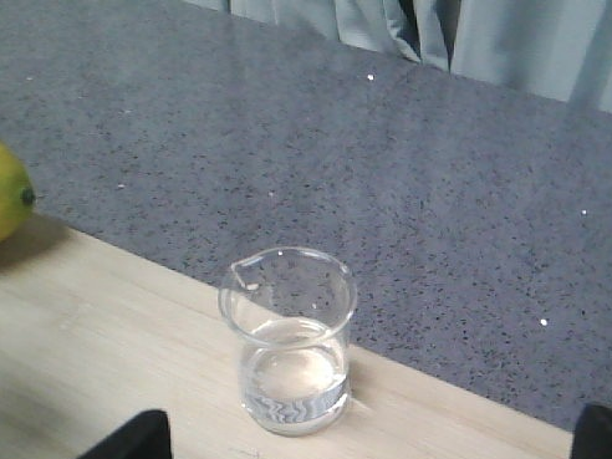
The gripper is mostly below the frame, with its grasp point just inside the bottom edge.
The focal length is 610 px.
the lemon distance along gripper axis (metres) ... 0.183
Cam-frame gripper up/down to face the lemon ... up
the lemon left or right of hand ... left
